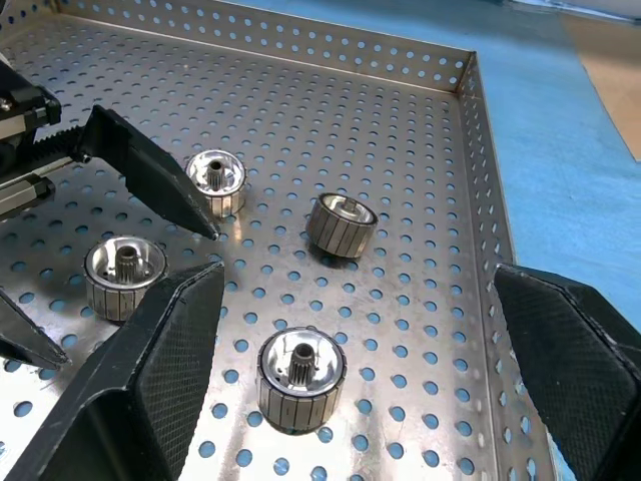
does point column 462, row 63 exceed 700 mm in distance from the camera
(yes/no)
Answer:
No
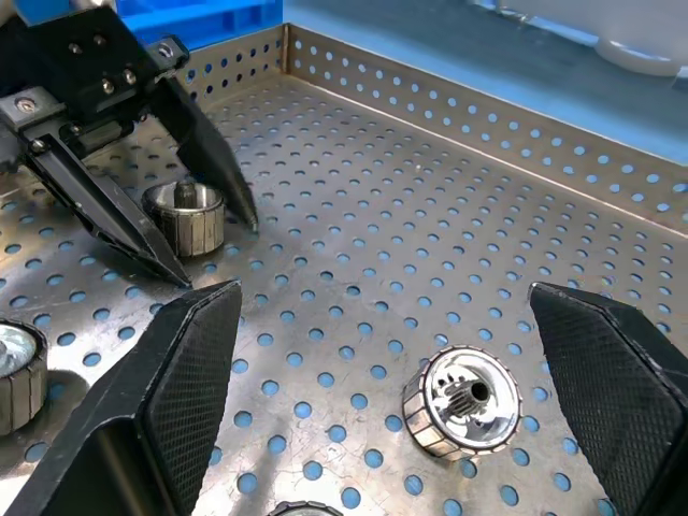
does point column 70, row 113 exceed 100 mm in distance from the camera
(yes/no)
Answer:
Yes
